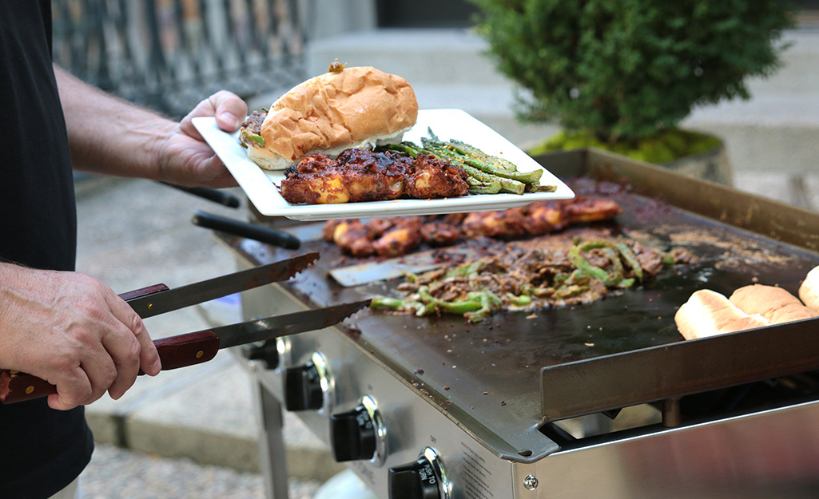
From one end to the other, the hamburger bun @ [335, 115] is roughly fifteen centimetres.
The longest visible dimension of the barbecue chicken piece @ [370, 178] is fourteen centimetres.
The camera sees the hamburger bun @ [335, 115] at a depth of ninety-eight centimetres.
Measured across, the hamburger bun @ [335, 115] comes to six centimetres.
